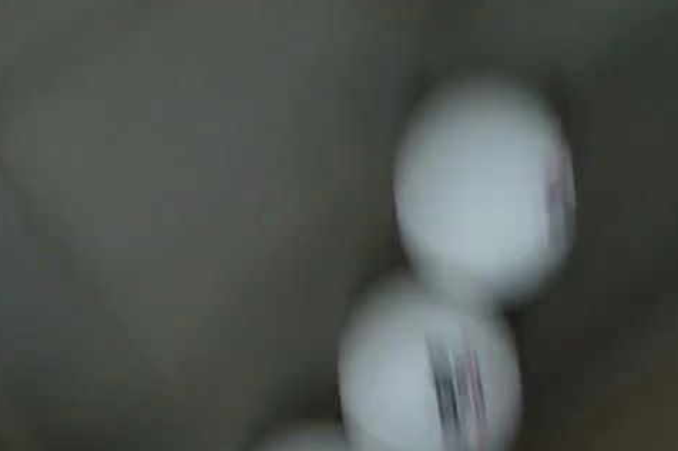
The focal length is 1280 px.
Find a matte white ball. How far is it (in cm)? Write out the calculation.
Location: (487, 158)
Edge pixels: (395, 192), (573, 192)
Size in the image = 573 - 395 = 178 px
Physical size ≈ 4.0 cm
Depth = focal length · physical size / size in the image = 1280 · 4.0 / 178 = 28.8 cm
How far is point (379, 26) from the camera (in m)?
0.309
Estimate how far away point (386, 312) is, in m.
0.278
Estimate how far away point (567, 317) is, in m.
0.310
